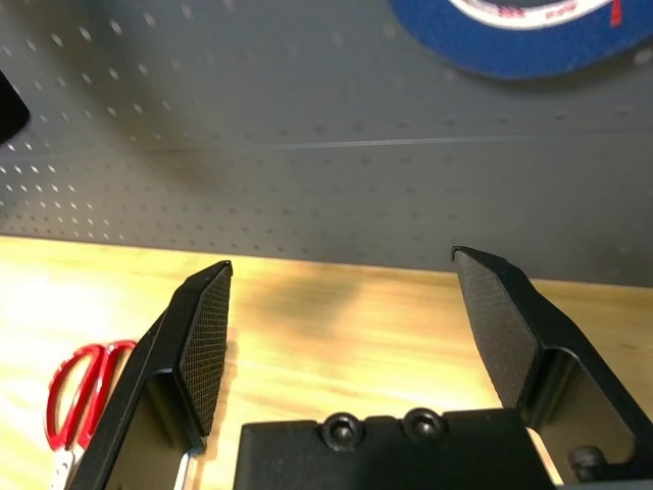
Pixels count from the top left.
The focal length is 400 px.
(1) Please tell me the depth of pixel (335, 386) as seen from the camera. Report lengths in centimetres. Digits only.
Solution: 28.1
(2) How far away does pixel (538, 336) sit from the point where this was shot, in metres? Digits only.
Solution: 0.084
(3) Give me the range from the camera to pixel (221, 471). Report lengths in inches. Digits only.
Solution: 10.3
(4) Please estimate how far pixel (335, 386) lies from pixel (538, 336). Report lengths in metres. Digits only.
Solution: 0.215
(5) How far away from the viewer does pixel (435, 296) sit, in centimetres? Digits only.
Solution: 30.5
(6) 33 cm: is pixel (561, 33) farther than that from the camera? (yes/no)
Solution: No.
